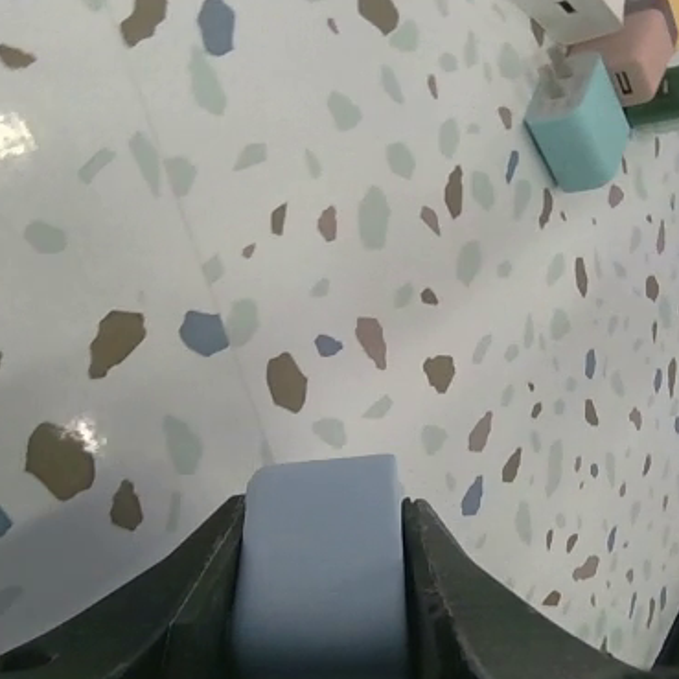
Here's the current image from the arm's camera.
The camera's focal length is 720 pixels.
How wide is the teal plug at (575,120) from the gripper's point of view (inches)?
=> 1.6 inches
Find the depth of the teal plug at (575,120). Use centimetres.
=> 29.7 centimetres
